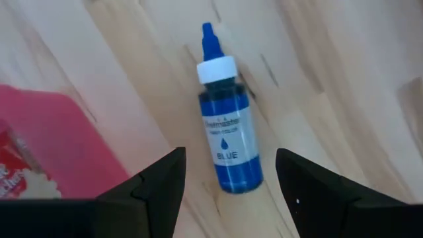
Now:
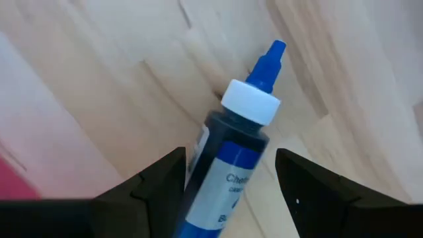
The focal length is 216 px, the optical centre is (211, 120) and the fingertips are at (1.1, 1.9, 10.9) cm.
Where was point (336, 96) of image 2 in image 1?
[331, 77]
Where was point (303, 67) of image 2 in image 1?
[305, 55]
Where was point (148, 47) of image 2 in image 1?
[189, 36]
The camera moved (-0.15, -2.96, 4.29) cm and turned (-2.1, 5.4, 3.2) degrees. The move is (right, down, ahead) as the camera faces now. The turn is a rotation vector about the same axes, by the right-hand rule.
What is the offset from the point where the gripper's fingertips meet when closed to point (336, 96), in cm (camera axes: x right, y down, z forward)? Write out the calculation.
Match in image 1: (331, 77)
Lens distortion: small
Corrected for the turn = (331, 77) rotated by (2.1, -5.4, -3.2) degrees = (304, 65)
Parallax in x = 304 - 336 = -32 px
Pixels from centre = 304 - 211 = 93 px
Depth = (focal length × move right - pixels from centre × move ahead) / parallax = (216 × (-0.15) - 93 × 4.29) / (-32) = (-32.4 - 398.97) / (-32) = -431.37 / (-32) = 13.5 cm
Right of the camera = (x - centre x) × depth / focal length = (336 - 211) × 13.5 / 216 = 7.8 cm
Down from the camera = (y - centre y) × depth / focal length = (96 - 120) × 13.5 / 216 = -1.5 cm
Offset = (right, down, depth) - fingertips = (7.8, -1.5, 13.5) - (1.1, 1.9, 10.9) = (6.7, -3.4, 2.6) cm
Would the fingertips close on that exact spot? no
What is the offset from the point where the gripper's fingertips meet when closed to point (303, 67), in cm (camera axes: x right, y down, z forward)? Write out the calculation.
Match in image 1: (305, 55)
Lens distortion: small
Corrected for the turn = (305, 55) rotated by (2.1, -5.4, -3.2) degrees = (279, 44)
Parallax in x = 279 - 303 = -24 px
Pixels from centre = 279 - 211 = 68 px
Depth = (focal length × move right - pixels from centre × move ahead) / parallax = (216 × (-0.15) - 68 × 4.29) / (-24) = (-32.4 - 291.72) / (-24) = -324.12 / (-24) = 13.5 cm
Right of the camera = (x - centre x) × depth / focal length = (303 - 211) × 13.5 / 216 = 5.8 cm
Down from the camera = (y - centre y) × depth / focal length = (67 - 120) × 13.5 / 216 = -3.3 cm
Offset = (right, down, depth) - fingertips = (5.8, -3.3, 13.5) - (1.1, 1.9, 10.9) = (4.7, -5.2, 2.6) cm
Would the fingertips close on that exact spot? no
